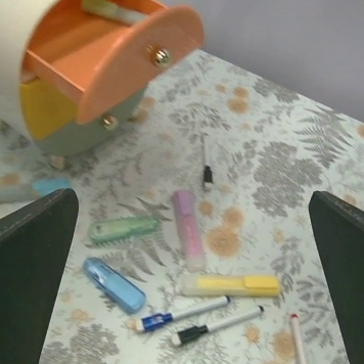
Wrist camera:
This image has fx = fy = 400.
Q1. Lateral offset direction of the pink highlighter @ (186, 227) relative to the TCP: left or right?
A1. left

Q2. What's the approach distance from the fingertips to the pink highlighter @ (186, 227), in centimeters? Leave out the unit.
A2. 17.2

